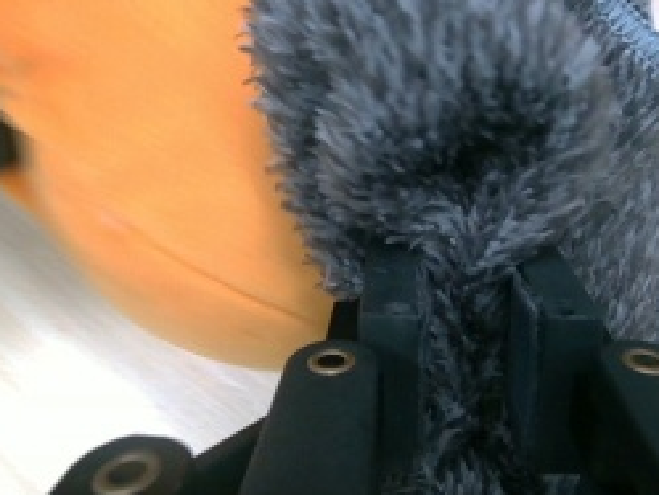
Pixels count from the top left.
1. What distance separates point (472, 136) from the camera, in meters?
0.085 m.
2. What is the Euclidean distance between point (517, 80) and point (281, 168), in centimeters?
4.0 cm.
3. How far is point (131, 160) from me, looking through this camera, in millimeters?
135 mm.
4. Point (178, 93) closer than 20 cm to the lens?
Yes.
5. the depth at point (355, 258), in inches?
3.8 in.
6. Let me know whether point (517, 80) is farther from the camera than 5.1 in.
No.
